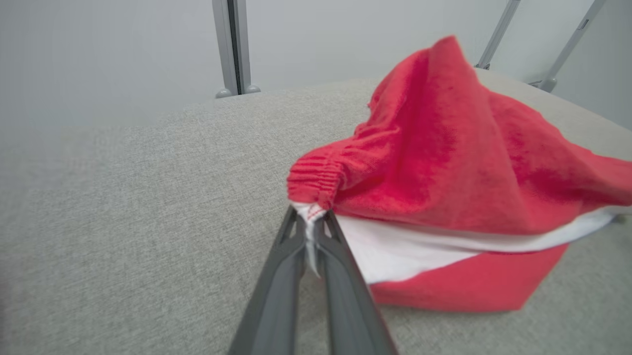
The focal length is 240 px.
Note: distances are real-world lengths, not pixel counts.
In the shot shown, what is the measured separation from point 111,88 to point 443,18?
0.93 metres

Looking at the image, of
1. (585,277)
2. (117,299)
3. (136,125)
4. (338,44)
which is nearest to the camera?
(117,299)

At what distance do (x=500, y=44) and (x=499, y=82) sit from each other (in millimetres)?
824

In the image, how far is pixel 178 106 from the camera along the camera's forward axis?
55.6 centimetres

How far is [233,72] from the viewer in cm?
58.1

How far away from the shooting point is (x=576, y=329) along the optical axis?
0.12 m

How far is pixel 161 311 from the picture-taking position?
10.7 cm

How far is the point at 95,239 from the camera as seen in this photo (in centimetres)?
13.0

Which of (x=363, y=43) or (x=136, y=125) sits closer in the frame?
(x=136, y=125)

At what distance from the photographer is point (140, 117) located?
0.819 feet

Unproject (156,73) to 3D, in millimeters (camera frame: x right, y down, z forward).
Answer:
(-327, -212, 496)

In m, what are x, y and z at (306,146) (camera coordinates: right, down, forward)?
(-0.009, -0.027, 0.214)

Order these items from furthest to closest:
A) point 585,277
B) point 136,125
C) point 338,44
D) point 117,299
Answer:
point 338,44
point 136,125
point 585,277
point 117,299

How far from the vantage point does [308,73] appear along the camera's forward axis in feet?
2.21

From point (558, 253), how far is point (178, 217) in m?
0.25

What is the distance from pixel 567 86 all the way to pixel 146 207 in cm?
144.1

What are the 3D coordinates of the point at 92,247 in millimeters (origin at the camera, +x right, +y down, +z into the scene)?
(-122, 38, 127)

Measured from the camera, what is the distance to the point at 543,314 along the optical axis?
0.13 metres

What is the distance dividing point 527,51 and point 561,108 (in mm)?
1133

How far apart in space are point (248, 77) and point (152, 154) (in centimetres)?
46.9

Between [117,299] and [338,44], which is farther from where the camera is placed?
[338,44]

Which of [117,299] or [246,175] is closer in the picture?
[117,299]

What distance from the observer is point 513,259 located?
0.465 ft
